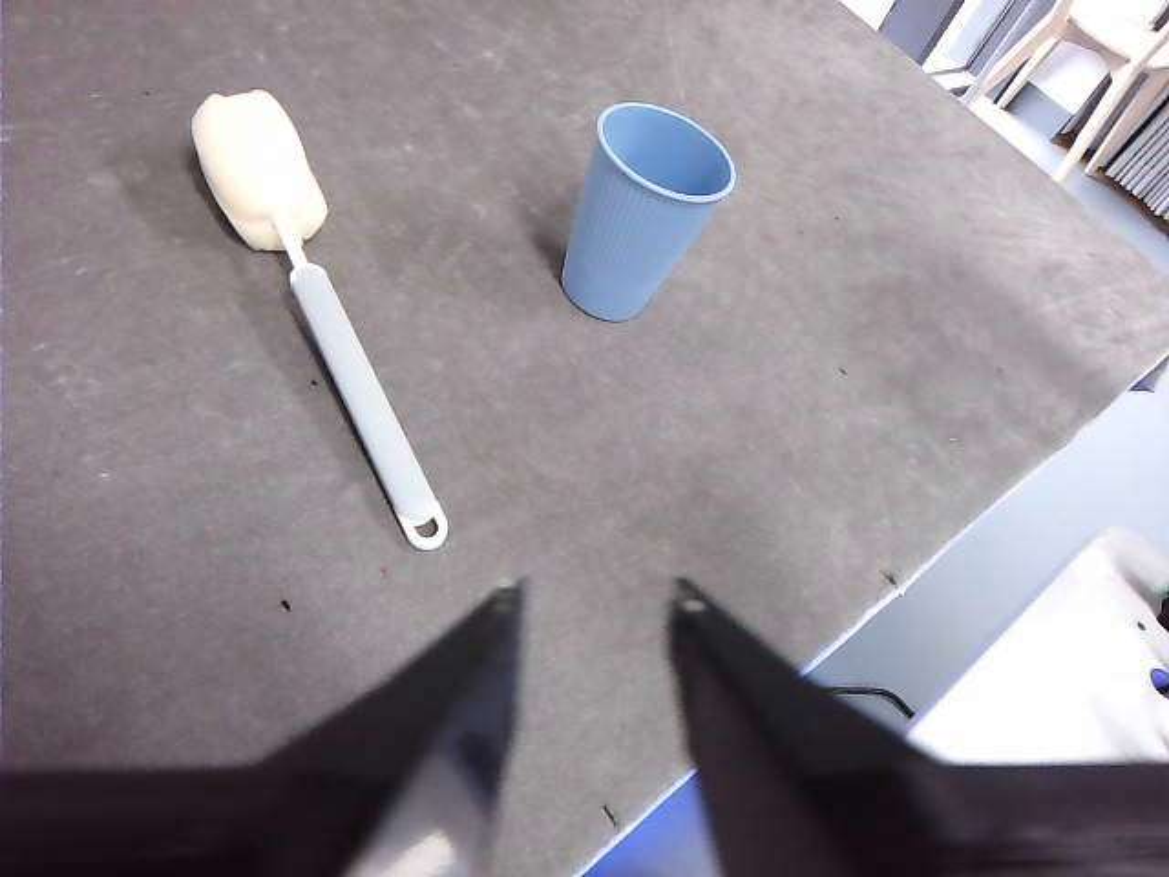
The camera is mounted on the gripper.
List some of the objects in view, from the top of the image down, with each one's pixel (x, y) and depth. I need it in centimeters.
- white long-handled brush: [251, 154], 43.4 cm
- blue plastic cup: [654, 178], 50.9 cm

